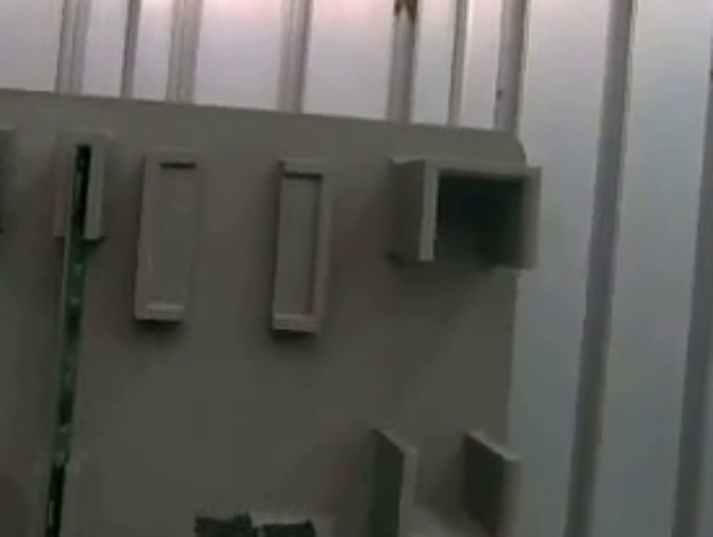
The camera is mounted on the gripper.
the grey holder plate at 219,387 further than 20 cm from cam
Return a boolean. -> True
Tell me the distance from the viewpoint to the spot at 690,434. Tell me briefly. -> Estimated at 40.6 cm.
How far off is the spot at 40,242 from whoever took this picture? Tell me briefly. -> 34.7 cm from the camera.
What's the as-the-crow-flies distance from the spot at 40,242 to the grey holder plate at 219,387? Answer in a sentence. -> It comes to 8.0 cm.
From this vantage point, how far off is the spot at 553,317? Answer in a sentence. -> Its depth is about 39.2 cm.
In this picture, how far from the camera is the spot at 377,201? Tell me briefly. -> Somewhere near 36.9 cm.
